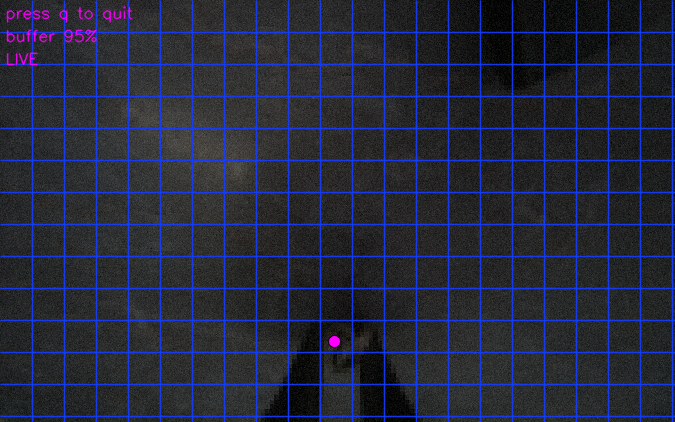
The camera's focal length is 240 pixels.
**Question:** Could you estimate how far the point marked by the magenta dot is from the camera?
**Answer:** Approx. 96 mm

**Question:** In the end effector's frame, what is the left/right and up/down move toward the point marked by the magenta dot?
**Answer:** Left 2 mm / down 3 mm

